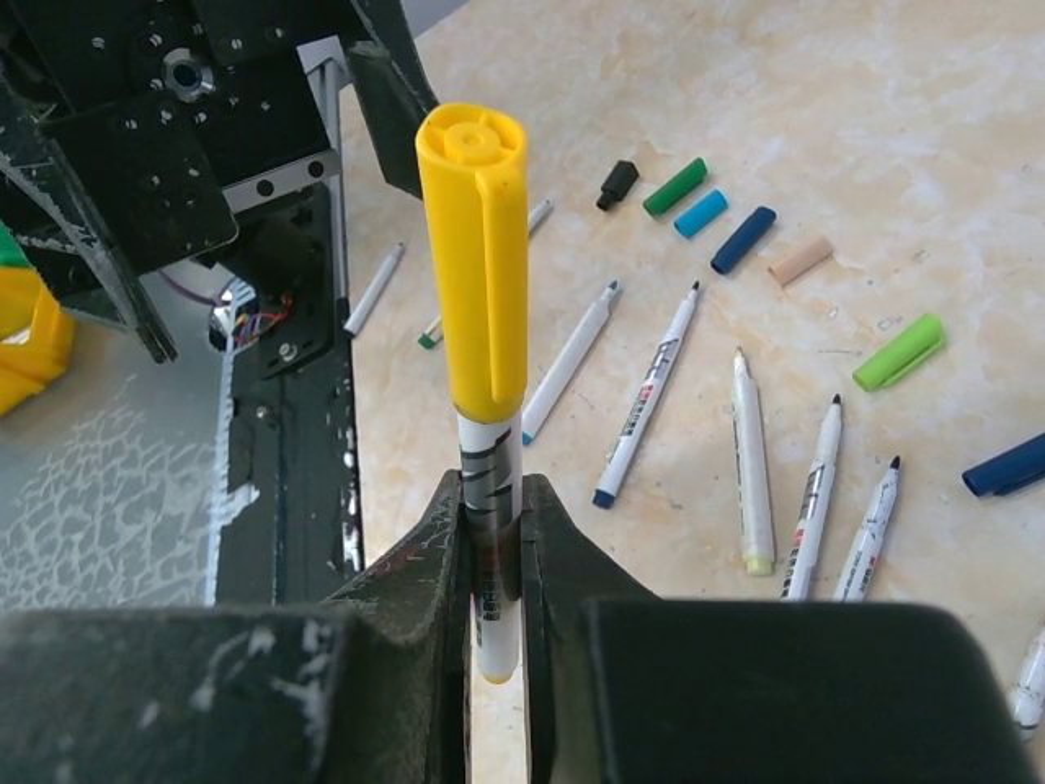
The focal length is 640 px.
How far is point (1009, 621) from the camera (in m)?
0.232
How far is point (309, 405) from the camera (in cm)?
46.5
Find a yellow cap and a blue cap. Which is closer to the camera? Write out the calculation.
Yellow cap: pixel (469, 146), depth ≈ 6.7 cm
Blue cap: pixel (1014, 469), depth ≈ 24.3 cm
Comparison: 6.7 < 24.3
Closer to the camera: yellow cap
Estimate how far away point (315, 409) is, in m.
0.460
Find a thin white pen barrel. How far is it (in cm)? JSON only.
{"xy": [492, 448], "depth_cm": 9.7}
